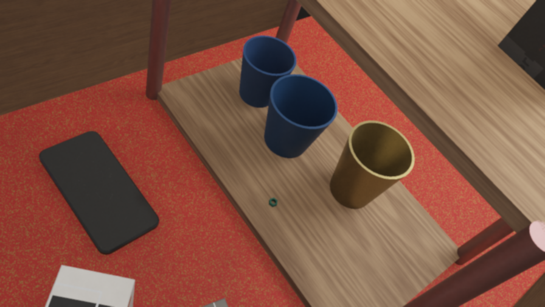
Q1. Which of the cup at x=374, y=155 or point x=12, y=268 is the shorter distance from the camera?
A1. That would be point x=12, y=268.

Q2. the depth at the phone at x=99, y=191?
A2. Looks like 53.8 cm.

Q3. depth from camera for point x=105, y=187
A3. 54.3 cm from the camera.

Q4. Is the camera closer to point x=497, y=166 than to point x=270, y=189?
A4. yes

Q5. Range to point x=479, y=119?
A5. About 31.1 cm.

